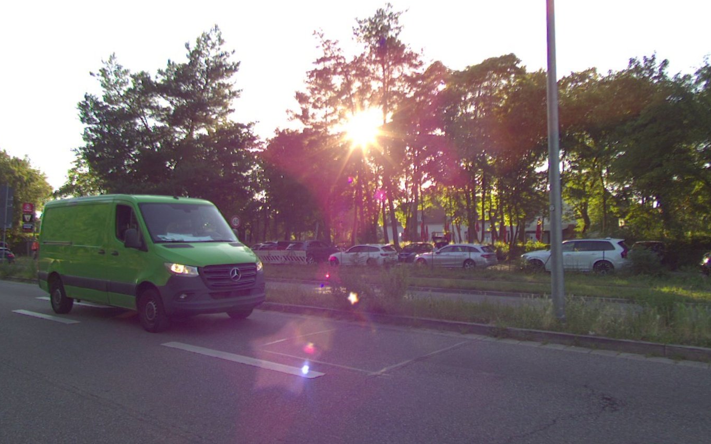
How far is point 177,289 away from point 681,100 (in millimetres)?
31165

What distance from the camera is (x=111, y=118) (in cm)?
3038

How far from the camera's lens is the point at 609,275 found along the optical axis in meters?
23.3

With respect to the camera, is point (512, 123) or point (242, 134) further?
point (512, 123)

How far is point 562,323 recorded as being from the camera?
763 centimetres

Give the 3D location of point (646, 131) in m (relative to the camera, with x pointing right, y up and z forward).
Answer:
(16.40, 4.98, 30.48)

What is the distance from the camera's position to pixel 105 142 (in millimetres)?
31731

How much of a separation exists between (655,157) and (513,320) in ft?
92.0

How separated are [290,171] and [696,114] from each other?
31.4 metres

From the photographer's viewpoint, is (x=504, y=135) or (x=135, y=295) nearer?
(x=135, y=295)

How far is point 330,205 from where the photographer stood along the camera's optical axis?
177ft

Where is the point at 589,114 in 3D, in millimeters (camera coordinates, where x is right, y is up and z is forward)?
(19150, 8625, 44039)

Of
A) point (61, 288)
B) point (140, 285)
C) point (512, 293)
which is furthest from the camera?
point (512, 293)

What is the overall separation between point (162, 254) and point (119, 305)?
1.25 metres

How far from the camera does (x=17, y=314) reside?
10.6 metres

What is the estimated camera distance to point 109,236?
29.1ft

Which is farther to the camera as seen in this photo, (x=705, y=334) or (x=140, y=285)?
(x=140, y=285)

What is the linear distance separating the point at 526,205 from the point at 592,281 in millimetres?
17556

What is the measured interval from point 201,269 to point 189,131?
27106 mm

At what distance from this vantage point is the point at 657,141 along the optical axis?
2892 cm

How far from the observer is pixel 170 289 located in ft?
27.6

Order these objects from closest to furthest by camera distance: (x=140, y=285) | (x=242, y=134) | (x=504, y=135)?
(x=140, y=285)
(x=242, y=134)
(x=504, y=135)

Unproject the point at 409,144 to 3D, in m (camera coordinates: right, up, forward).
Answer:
(4.07, 5.68, 39.99)
